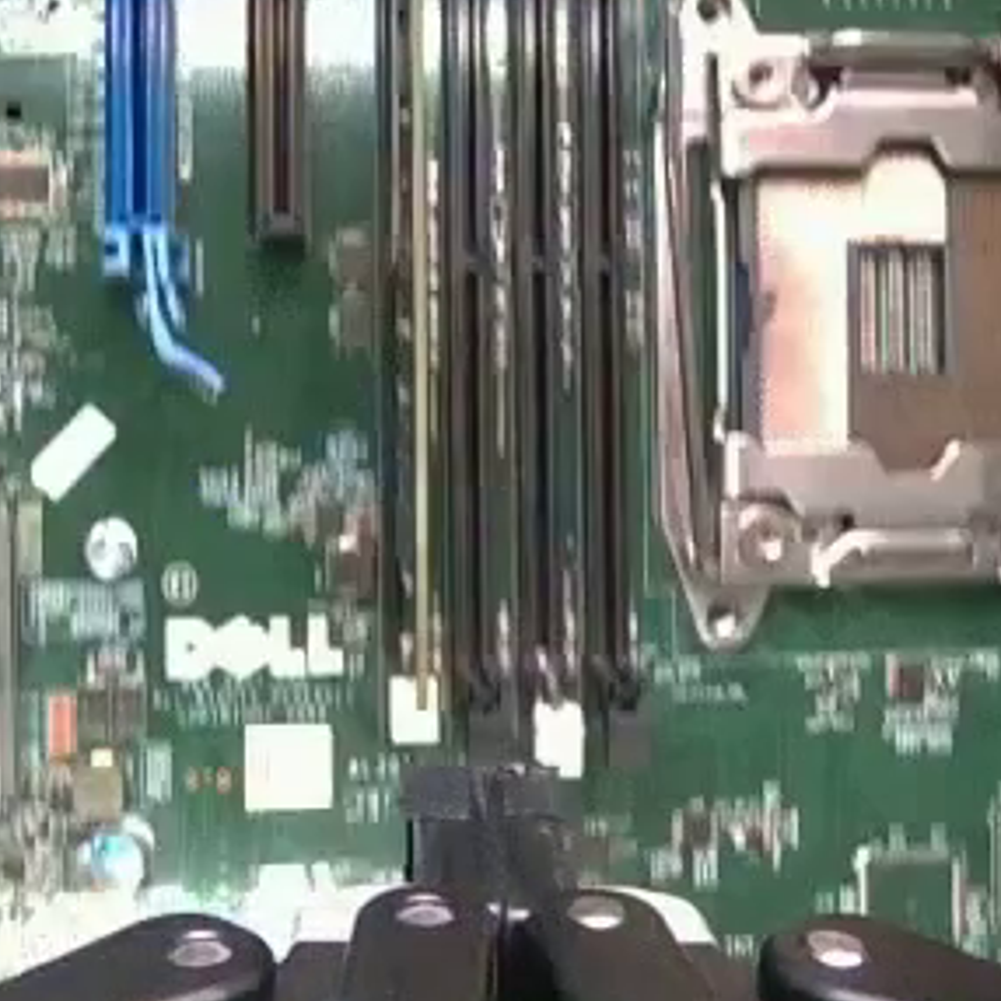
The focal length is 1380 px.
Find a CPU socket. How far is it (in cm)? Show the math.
Location: (890, 295)
Edges: (888, 34), (904, 583)
Size in pixels = √((904 - 888)² + (583 - 34)²) = 549 px
Actual size ≈ 8.5 cm
Distance from the camera = focal length × actual size / size in pixels = 1380 × 8.5 / 549 = 21.4 cm
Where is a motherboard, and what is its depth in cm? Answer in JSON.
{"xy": [439, 166], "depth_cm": 21.0}
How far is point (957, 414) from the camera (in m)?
0.214
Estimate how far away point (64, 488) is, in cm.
20.5
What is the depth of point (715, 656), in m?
0.213
